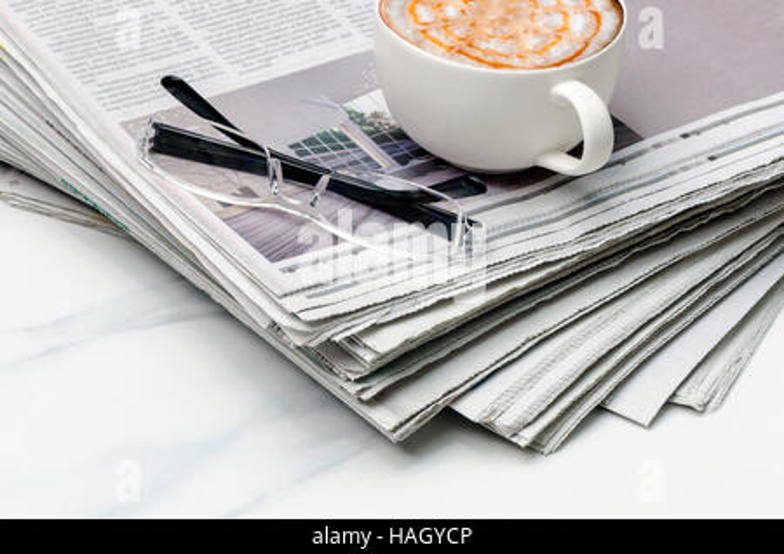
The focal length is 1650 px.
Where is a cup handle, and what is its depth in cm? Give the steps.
Position in the image: (589, 129)
Edges: (581, 175), (584, 84)
Span in the image = sqrt((584 - 581)^2 + (175 - 84)^2) = 91 px
True span ≈ 3.4 cm
Distance from the camera = focal length * true span / span in the image = 1650 * 3.4 / 91 = 61.6 cm
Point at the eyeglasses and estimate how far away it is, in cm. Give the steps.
Position in the image: (304, 185)
Edges: (143, 133), (478, 237)
Span in the image = sqrt((478 - 143)^2 + (237 - 133)^2) = 351 px
True span ≈ 13.7 cm
Distance from the camera = focal length * true span / span in the image = 1650 * 13.7 / 351 = 64.4 cm
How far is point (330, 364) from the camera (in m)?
0.593
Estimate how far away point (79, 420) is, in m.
0.608
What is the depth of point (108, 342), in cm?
64.0
